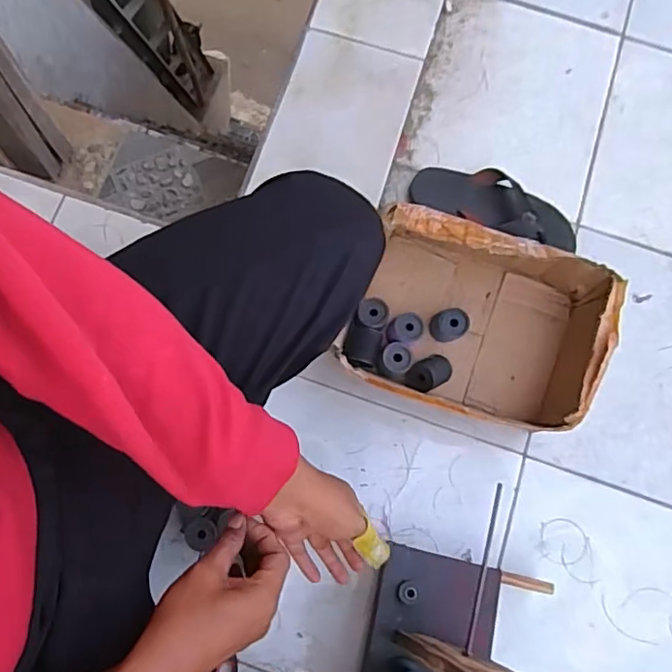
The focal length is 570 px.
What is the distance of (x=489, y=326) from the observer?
0.91 meters

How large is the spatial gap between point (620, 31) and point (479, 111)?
1.044 ft

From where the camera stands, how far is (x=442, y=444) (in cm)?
85.6

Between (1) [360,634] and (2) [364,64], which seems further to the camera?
(2) [364,64]

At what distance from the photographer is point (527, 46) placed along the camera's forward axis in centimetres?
113.7

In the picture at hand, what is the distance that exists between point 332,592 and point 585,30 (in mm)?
1079

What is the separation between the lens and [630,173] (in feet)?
3.53

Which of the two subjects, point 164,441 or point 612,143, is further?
point 612,143

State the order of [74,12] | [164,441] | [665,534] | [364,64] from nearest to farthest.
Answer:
[164,441]
[665,534]
[364,64]
[74,12]

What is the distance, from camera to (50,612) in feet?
1.24

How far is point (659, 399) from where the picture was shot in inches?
37.22

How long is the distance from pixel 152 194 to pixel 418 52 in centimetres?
53.2

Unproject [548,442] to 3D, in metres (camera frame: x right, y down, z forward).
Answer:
(0.308, 0.166, 0.892)

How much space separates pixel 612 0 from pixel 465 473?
92.4 cm

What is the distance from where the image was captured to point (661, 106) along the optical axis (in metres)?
1.14

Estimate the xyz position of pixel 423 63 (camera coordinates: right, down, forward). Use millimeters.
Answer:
(135, -448, 1029)

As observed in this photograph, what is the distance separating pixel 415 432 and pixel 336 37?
2.189 ft

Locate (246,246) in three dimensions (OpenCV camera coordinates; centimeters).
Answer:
(-8.4, -7.8, 51.3)

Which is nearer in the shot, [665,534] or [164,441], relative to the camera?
[164,441]

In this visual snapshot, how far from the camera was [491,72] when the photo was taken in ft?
3.65

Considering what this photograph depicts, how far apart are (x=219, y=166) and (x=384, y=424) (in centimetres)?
62.5

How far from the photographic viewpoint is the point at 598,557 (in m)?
0.84

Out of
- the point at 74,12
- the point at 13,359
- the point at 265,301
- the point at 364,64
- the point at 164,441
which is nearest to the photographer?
the point at 13,359
